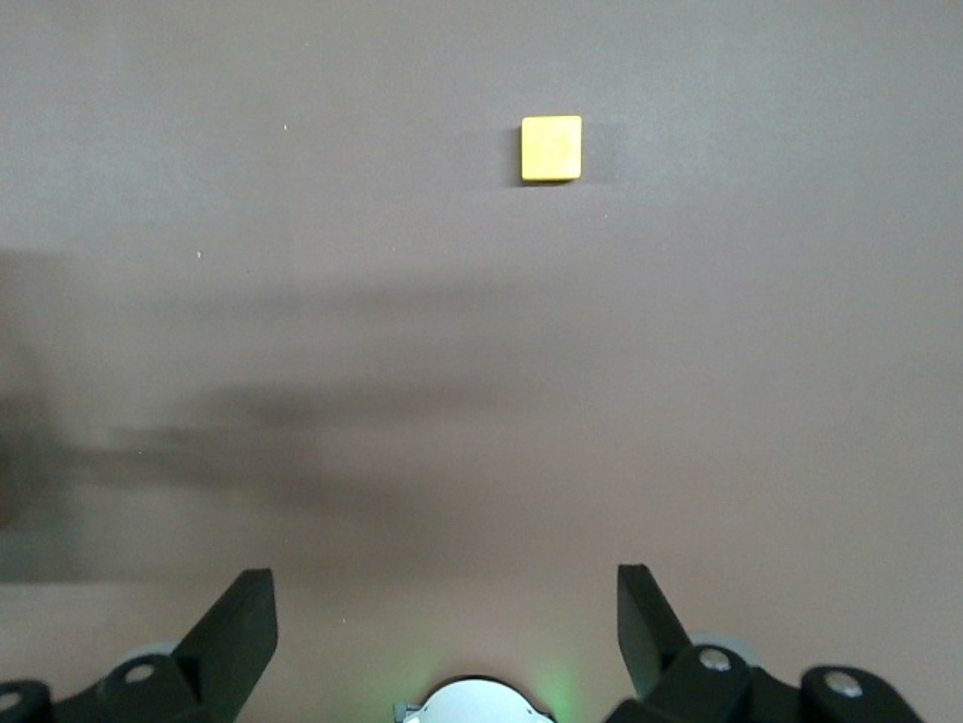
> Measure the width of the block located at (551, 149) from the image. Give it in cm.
5.0 cm.
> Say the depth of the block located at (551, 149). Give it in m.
0.489 m.
